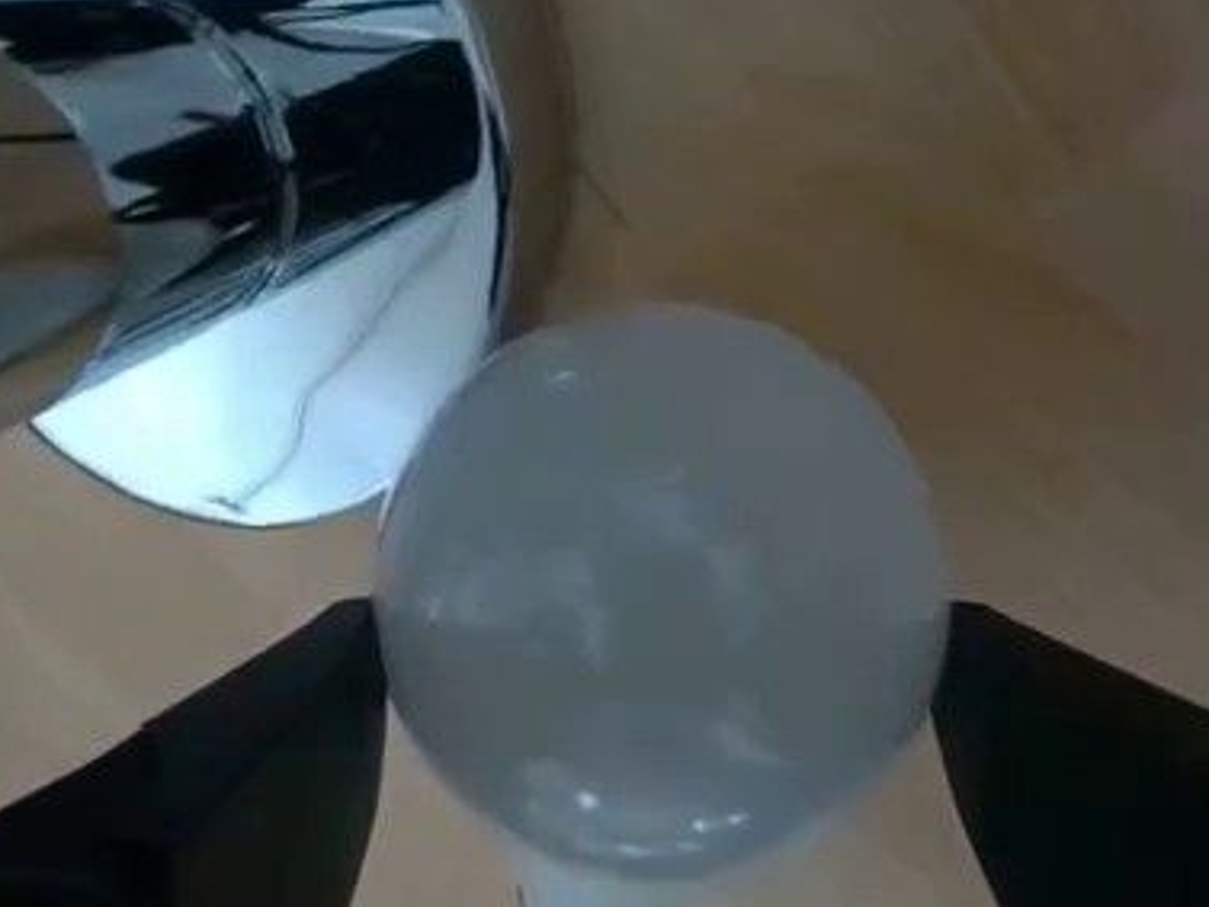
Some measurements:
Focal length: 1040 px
Query: need width of the bulb at (662, 572)
Answer in centimetres. Format: JSON
Result: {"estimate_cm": 5.1}
Query: What's the z-distance of the bulb at (662, 572) from the camera? Answer in centimetres. Format: JSON
Result: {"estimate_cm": 8.7}
